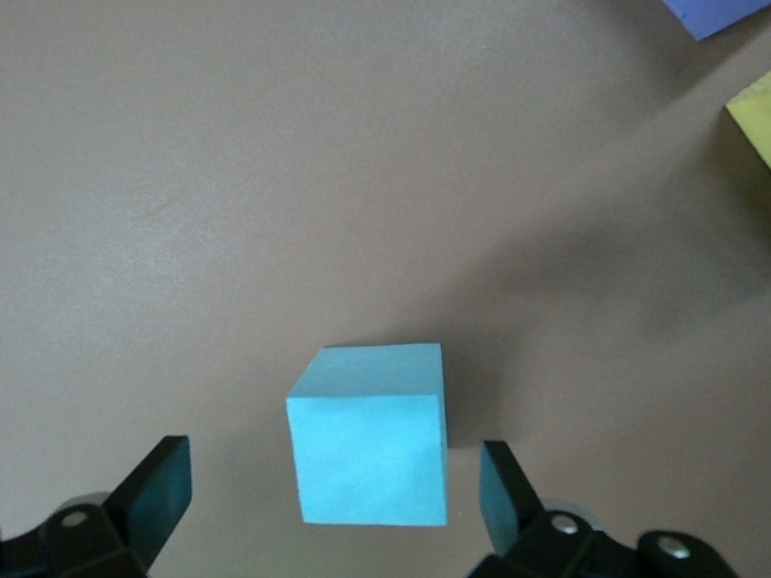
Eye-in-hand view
### does the tool need to go right to center on the cube seen at (x=749, y=107)
Return a boolean.
True

### How much left-right adjustment before the fingers are lined up with the blue block seen at (x=367, y=405), in mm?
10 right

### How far forward until the jaws are level with the cube seen at (x=749, y=107), in mm? Just the number.
40

### Does the TCP fall short of the blue block seen at (x=367, y=405) after 20 mm along its heading? Return a boolean.
True

